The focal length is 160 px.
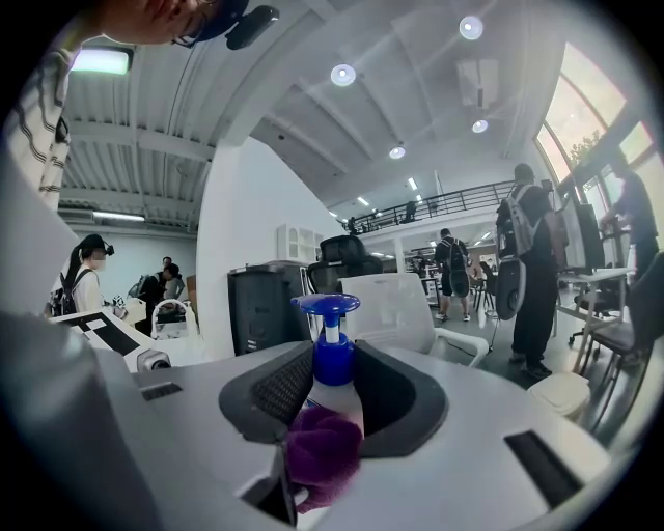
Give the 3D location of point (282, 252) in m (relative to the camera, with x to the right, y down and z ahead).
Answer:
(-0.823, -0.200, 2.525)

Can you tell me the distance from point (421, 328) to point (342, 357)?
0.806 meters

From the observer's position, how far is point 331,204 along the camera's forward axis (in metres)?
6.964

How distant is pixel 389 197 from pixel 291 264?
6.790m

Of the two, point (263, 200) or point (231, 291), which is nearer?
point (231, 291)

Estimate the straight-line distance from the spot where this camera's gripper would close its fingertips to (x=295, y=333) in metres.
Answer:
1.155

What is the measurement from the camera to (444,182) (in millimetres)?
4640

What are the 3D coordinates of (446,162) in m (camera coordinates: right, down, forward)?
(4.118, -3.697, 4.323)

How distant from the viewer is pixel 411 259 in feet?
17.194

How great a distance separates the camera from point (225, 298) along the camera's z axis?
44.78 inches

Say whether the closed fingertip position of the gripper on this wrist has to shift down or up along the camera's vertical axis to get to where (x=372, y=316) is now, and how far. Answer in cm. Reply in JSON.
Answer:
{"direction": "down", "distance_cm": 20.7}

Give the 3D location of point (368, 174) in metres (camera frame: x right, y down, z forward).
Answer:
(1.515, -3.748, 5.931)

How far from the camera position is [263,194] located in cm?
240.5

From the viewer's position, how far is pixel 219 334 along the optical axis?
1044 mm

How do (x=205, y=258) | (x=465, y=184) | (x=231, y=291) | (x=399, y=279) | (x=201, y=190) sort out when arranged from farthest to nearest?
(x=465, y=184) → (x=201, y=190) → (x=231, y=291) → (x=205, y=258) → (x=399, y=279)

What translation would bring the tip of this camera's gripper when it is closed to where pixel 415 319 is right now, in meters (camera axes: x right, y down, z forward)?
(0.434, 0.232, 0.622)

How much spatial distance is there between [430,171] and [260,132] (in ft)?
19.884

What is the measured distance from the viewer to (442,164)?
4.433 m

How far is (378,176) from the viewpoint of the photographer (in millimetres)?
5795

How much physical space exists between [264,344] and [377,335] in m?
0.796

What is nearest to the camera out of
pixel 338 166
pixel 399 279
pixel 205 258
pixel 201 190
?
pixel 399 279

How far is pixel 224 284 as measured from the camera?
45.27 inches

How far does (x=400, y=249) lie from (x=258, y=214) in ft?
15.604

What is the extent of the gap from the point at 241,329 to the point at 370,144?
6.707 meters

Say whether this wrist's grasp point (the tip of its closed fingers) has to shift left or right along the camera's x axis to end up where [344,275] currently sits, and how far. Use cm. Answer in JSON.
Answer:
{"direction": "right", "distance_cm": 8.2}

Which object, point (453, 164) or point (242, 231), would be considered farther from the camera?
point (453, 164)
